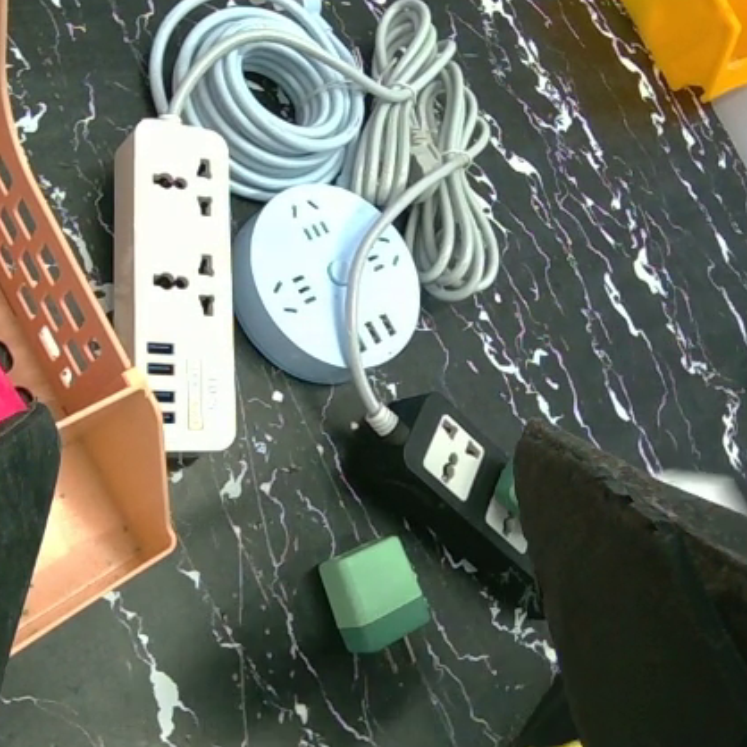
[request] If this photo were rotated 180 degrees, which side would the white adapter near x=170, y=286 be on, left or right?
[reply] Right.
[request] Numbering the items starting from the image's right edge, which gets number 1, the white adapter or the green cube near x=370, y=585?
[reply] The green cube.
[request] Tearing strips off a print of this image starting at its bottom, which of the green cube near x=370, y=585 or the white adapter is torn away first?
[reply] The green cube.
